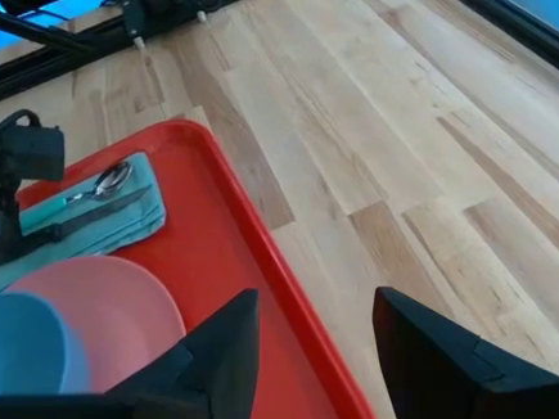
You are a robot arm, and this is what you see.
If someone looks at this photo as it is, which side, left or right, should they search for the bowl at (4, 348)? left
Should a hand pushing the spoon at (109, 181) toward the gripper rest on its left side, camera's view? yes
